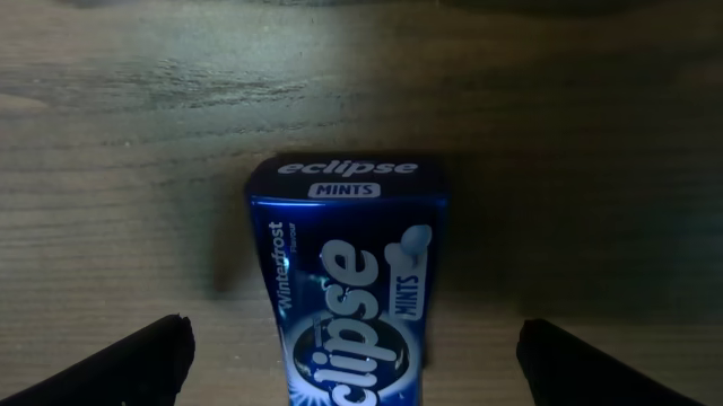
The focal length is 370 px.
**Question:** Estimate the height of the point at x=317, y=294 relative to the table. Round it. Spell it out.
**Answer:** Two centimetres.

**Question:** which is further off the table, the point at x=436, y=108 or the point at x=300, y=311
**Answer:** The point at x=300, y=311.

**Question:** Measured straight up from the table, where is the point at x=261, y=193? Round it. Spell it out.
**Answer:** Two centimetres.

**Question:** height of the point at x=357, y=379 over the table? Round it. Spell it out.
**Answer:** Two centimetres.

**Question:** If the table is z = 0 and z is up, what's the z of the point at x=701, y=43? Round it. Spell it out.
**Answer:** Zero centimetres.

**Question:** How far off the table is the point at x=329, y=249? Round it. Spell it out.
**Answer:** Two centimetres.

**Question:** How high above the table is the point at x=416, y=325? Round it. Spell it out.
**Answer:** Two centimetres.

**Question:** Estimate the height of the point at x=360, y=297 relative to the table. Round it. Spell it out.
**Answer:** Two centimetres.

